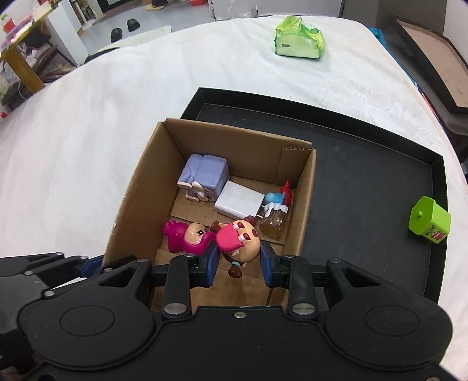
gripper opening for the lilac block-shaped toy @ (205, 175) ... 4.9 cm.
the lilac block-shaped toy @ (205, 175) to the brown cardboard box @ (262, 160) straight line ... 6.2 cm.
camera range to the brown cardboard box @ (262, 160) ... 22.5 cm.
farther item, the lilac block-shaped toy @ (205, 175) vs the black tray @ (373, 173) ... The black tray.
